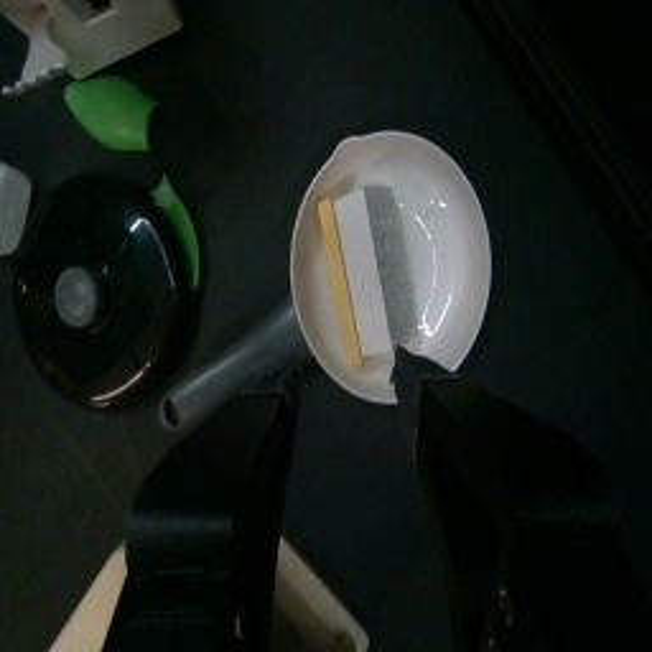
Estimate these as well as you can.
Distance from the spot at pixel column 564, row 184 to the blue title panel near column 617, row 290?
No blue title panel in this image

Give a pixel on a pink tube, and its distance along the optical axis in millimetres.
Pink tube not visible

